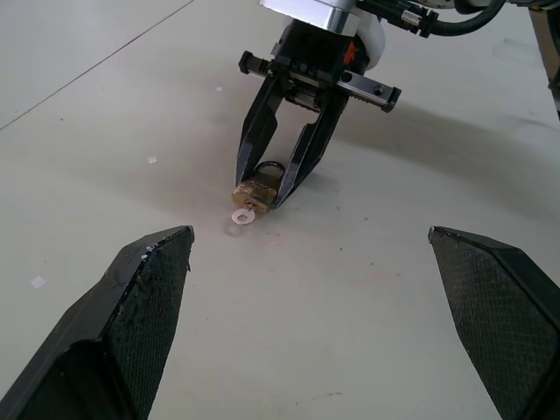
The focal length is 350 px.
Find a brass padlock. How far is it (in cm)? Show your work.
Pixel: (255, 194)
Endpoints: (247, 179), (276, 193)
Span in the image = √((276 − 247)² + (193 − 179)²) = 32 px
Actual span ≈ 2.0 cm
Depth = focal length × actual span ÷ span in the image = 350 × 2.0 ÷ 32 = 21.9 cm
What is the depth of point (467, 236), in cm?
8.7
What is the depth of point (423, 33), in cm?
17.1
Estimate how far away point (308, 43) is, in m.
0.188
